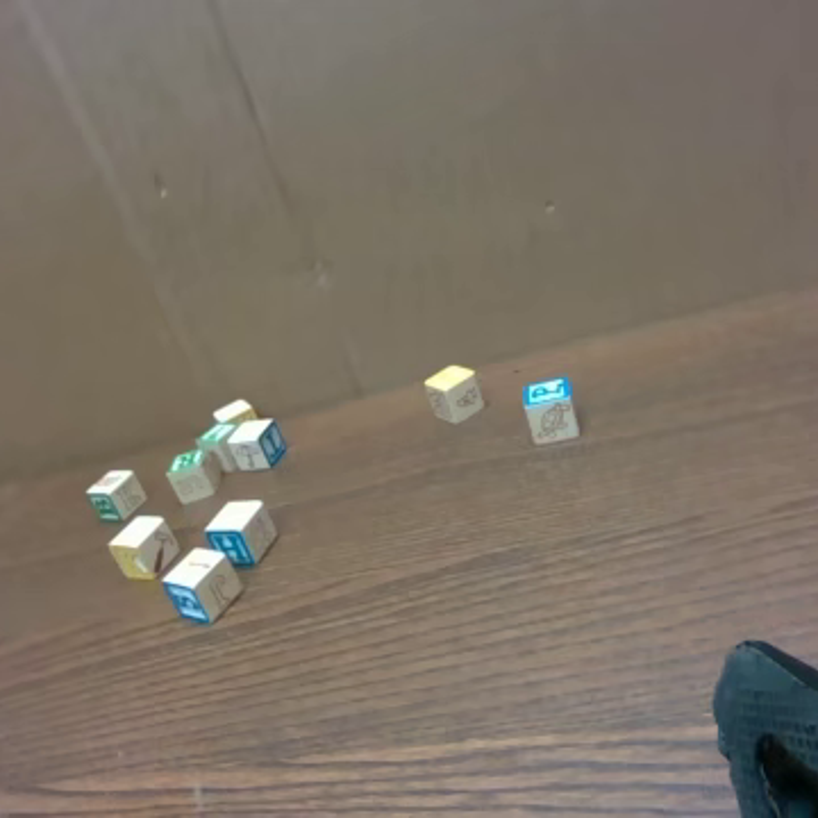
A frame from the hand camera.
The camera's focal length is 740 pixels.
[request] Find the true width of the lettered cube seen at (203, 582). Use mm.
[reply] 42
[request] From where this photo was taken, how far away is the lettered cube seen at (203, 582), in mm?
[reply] 431
